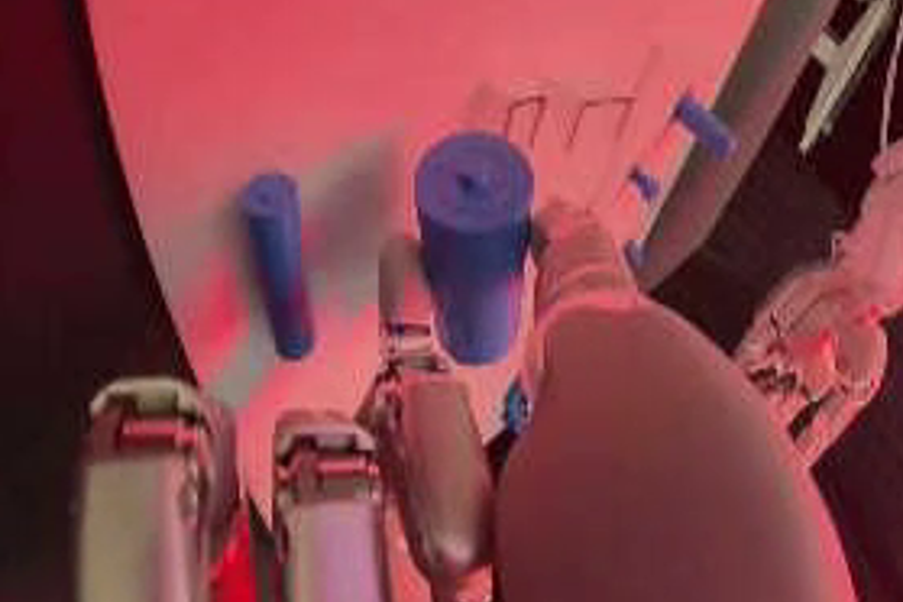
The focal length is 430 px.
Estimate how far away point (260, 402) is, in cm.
14.8
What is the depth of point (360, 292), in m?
0.156
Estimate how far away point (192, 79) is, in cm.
7.1
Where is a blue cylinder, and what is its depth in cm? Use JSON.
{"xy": [267, 208], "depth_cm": 9.1}
